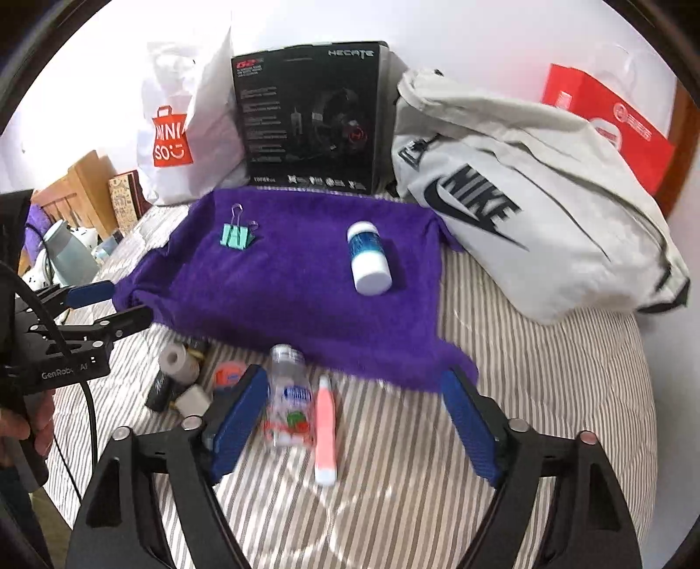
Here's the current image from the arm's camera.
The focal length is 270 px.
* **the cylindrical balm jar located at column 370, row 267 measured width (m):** 0.033
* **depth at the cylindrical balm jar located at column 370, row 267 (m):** 0.248
